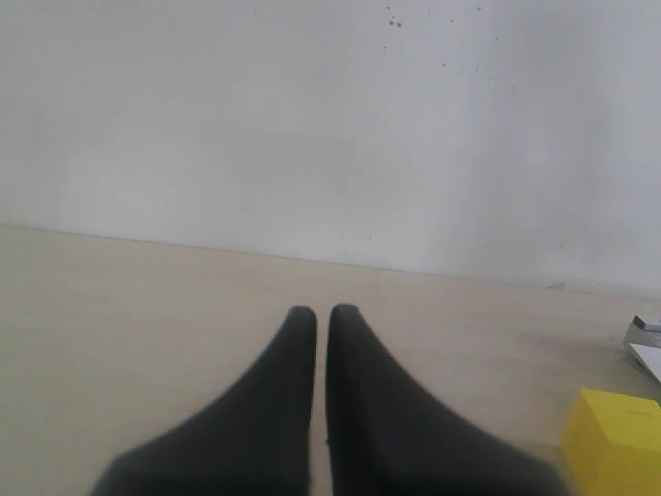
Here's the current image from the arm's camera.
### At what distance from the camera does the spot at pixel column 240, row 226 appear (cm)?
approx. 70.8 centimeters

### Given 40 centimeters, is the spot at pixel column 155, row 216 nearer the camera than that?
no

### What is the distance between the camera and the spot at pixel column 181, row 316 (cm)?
approx. 54.3 centimeters

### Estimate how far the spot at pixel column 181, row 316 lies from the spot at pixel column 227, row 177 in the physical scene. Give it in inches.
approx. 8.4 inches

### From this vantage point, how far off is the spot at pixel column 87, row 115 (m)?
approx. 0.650 meters

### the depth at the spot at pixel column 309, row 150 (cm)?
approx. 67.2 centimeters

